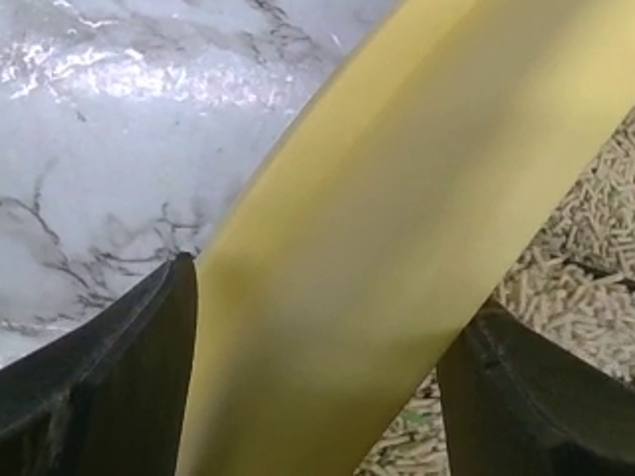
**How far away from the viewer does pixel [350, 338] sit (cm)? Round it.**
roughly 12 cm

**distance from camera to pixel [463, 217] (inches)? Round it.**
roughly 4 in

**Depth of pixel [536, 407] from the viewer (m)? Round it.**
roughly 0.08 m

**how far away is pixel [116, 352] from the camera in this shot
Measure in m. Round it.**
roughly 0.10 m

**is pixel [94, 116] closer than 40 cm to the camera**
yes

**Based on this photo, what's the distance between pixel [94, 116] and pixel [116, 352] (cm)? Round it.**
roughly 17 cm

